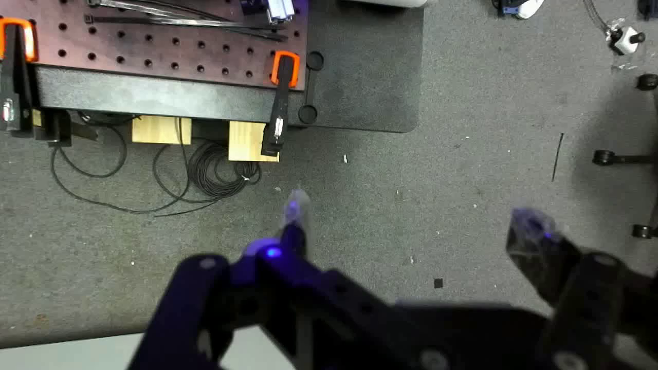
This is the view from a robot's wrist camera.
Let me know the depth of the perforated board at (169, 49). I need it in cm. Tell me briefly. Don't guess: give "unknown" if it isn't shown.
The perforated board at (169, 49) has a depth from the camera of 39.0 cm.
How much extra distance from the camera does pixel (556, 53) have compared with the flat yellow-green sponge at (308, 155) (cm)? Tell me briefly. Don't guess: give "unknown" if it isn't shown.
unknown
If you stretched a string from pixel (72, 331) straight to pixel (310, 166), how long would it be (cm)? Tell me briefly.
The actual distance between pixel (72, 331) and pixel (310, 166) is close to 77.6 cm.
